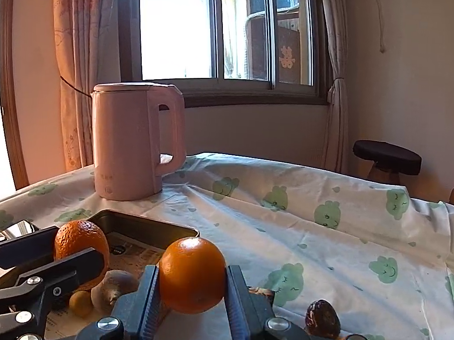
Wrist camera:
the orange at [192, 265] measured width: 29mm
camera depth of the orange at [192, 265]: 110mm
